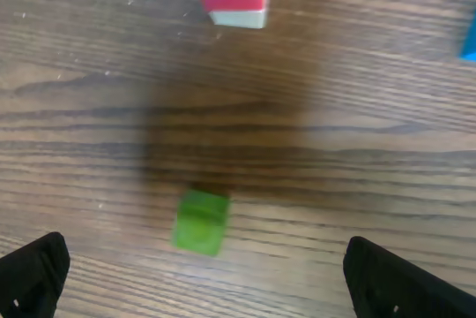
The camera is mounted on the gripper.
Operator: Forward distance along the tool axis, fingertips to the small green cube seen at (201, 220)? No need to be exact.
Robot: 5 centimetres from the fingertips.
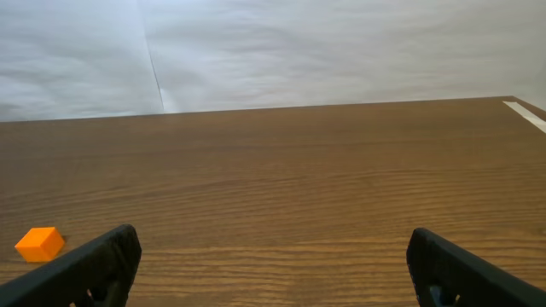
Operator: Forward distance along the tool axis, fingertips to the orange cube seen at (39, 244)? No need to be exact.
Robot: 14 centimetres from the fingertips.
